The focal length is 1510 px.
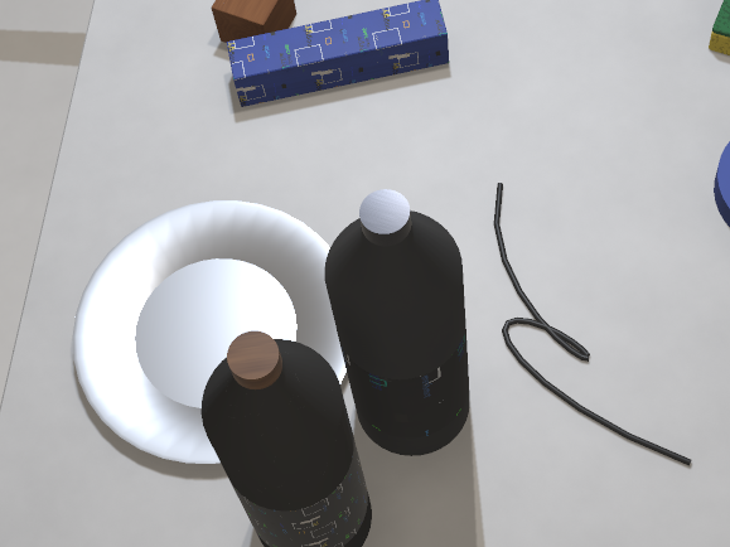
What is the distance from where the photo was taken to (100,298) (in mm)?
1219

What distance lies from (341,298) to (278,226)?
0.296 meters

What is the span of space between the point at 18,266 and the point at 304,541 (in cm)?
109.0

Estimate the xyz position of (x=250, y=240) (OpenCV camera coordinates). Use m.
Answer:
(-0.094, -0.027, 1.234)

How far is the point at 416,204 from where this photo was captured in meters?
1.247

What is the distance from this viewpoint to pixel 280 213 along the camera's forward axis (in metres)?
1.238

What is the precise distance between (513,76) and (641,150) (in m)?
0.127

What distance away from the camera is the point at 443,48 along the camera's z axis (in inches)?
50.49

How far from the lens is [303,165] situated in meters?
1.272

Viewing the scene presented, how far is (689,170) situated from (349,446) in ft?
1.401

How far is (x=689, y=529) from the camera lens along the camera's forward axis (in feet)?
3.648

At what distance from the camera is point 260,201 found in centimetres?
126.1

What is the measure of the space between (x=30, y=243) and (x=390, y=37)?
0.923 m

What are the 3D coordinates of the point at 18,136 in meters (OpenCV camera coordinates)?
(-0.491, -0.194, 2.120)

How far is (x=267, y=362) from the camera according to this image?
0.857m

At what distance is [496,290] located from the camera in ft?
3.962

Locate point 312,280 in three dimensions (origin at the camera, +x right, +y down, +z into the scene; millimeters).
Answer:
(-42, 6, 1213)
